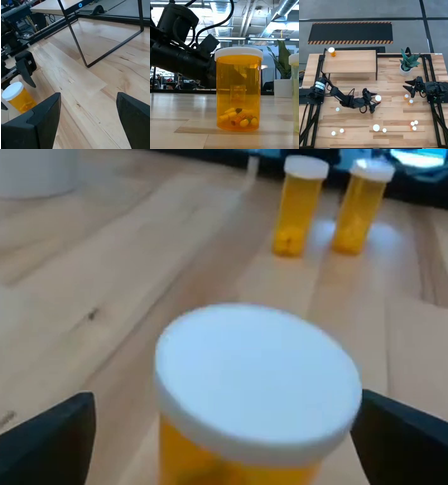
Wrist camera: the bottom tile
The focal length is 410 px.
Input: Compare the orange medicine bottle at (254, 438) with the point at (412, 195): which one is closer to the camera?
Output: Pretty sure it's the orange medicine bottle at (254, 438).
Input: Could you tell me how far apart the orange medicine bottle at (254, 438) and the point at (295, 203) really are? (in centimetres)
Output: My estimate is 22.7 centimetres.
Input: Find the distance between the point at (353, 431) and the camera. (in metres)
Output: Somewhere near 0.107 metres.
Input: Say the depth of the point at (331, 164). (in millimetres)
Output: 438 millimetres or so.
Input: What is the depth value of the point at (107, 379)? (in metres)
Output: Depth: 0.171 metres.
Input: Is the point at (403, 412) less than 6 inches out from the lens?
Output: yes
